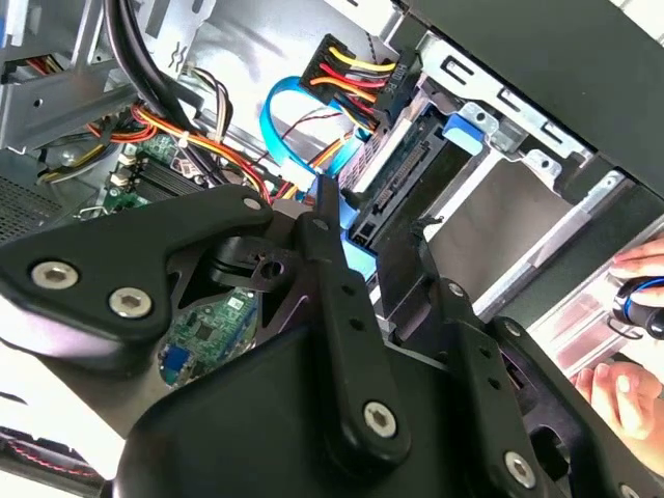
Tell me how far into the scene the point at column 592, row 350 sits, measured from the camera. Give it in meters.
0.426 meters.
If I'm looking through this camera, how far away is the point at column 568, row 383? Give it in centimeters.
10.5 centimeters.
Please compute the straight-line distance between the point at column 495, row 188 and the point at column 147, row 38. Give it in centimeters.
24.1 centimeters.
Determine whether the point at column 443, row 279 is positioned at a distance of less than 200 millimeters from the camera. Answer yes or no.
Yes.
